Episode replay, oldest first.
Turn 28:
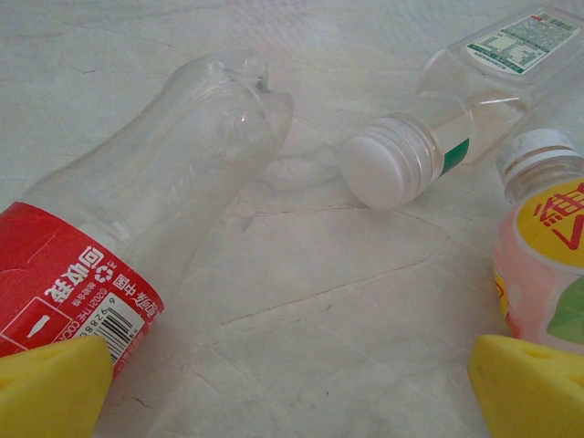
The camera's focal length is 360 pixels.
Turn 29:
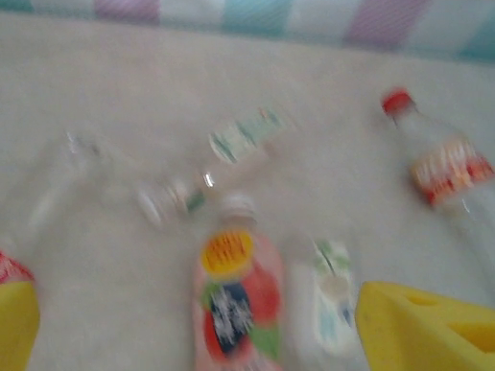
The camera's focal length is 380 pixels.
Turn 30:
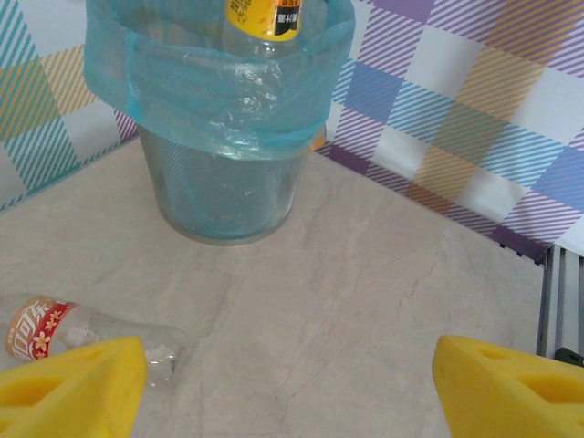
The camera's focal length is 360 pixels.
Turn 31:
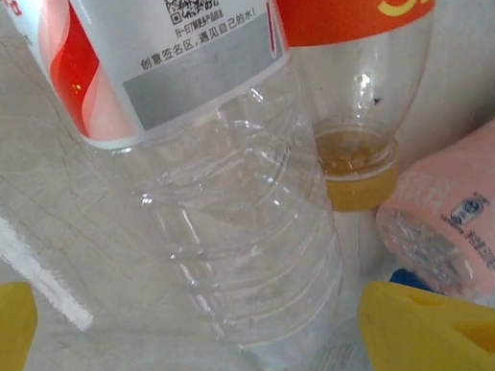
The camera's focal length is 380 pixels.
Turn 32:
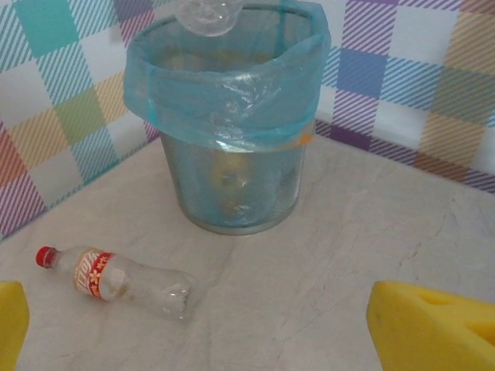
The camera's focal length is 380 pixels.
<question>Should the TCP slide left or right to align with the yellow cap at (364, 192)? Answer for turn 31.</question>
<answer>Right</answer>
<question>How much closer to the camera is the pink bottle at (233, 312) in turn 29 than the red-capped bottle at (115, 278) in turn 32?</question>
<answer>24.2cm</answer>
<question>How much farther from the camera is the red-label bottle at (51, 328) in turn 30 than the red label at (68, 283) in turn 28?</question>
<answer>24.3cm</answer>
